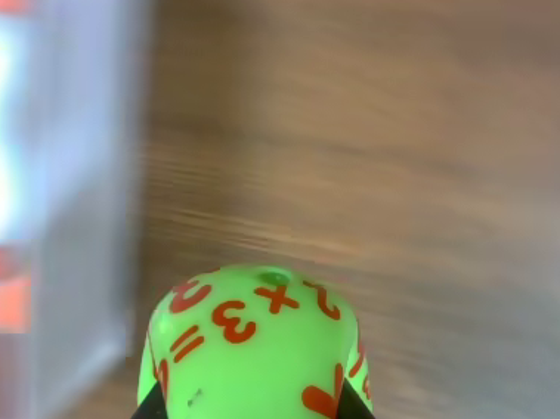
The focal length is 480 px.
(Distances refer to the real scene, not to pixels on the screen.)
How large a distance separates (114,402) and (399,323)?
0.149 metres

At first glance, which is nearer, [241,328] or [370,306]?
[241,328]

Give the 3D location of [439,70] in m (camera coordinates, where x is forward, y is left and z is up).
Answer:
(0.217, -0.071, 0.062)

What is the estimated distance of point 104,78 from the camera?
0.701 feet

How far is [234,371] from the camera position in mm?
73

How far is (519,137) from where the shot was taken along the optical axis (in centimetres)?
21.7

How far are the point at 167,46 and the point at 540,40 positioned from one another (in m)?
0.167

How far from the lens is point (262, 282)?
0.300 feet

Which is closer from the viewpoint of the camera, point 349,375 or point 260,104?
point 349,375

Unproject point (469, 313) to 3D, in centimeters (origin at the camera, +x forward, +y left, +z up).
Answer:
(22.4, -8.8, -4.8)

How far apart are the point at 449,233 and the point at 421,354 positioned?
0.193 ft

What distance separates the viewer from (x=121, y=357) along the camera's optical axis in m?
0.239

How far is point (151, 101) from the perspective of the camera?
0.227 metres

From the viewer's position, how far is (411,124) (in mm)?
220

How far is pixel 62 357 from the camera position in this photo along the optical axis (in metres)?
0.194

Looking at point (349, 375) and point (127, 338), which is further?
point (127, 338)

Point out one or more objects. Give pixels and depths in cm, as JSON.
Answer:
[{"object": "rounded green toy", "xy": [253, 369], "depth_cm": 7.3}]

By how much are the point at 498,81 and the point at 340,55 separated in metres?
0.071
